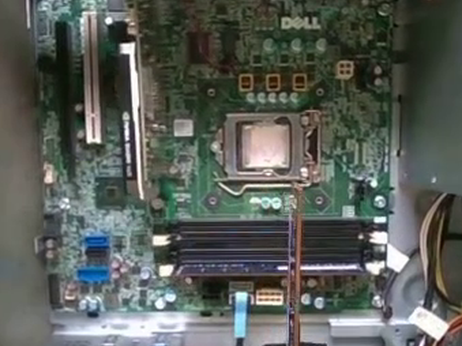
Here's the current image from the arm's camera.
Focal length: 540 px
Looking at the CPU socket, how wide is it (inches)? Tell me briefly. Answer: The true width of the CPU socket is 1.8 inches.
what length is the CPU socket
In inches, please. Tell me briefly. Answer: The physical length of the CPU socket comes to roughly 2.8 inches.
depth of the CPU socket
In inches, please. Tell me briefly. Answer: The CPU socket is at a depth of 14.6 inches.
